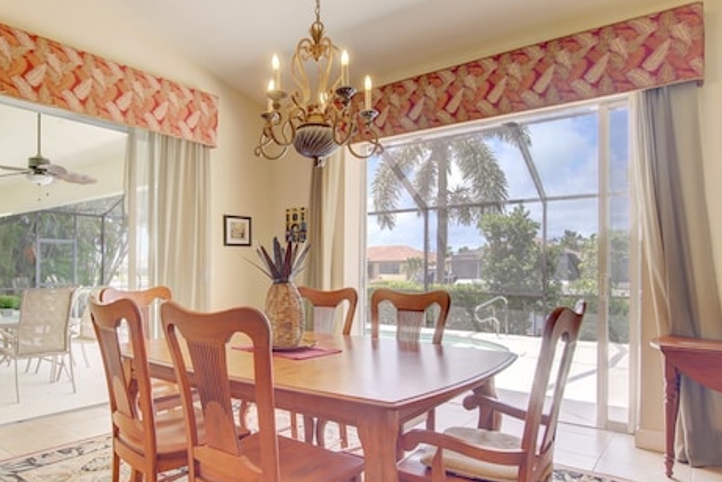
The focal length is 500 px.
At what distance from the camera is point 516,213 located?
4.28 metres

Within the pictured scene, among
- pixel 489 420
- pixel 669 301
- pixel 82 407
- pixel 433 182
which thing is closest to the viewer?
pixel 489 420

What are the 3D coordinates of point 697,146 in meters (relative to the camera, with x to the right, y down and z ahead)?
(1.96, -0.54, 3.21)

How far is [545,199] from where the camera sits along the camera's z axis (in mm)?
4130

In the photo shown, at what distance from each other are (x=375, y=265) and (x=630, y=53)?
2510mm

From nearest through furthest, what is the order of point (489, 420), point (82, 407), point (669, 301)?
point (489, 420), point (669, 301), point (82, 407)

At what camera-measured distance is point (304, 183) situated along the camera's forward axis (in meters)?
4.86

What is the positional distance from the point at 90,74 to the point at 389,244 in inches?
112

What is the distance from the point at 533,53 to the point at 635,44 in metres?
0.59

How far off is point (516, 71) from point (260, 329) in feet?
10.1

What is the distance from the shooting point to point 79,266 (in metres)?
8.78

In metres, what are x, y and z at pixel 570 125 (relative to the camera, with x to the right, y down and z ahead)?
(1.56, -0.86, 4.02)

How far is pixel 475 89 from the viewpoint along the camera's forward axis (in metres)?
3.83

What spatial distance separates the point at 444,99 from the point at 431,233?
1.19 metres

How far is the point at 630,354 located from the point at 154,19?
167 inches

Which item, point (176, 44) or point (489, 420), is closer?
point (489, 420)

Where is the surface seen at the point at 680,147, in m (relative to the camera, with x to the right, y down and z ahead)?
(1.88, -0.54, 3.23)

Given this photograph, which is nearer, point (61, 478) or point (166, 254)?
point (61, 478)

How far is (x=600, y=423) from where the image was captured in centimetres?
364

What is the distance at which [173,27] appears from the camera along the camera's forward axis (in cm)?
395

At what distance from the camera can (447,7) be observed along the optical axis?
3590 millimetres

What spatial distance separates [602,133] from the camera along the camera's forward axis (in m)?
3.69

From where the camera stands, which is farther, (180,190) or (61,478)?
(180,190)
